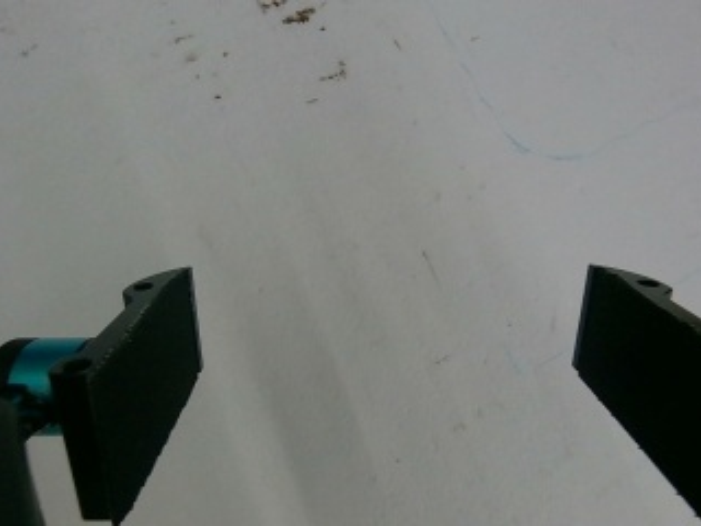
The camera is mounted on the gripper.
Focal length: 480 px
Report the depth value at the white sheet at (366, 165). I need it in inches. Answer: 8.3 in
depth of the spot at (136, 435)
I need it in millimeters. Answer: 72 mm
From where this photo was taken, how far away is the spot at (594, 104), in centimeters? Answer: 23.5 cm
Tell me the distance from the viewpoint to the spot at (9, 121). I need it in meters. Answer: 0.191 m
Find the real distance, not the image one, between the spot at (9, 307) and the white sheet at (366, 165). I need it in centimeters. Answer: 15.4 cm
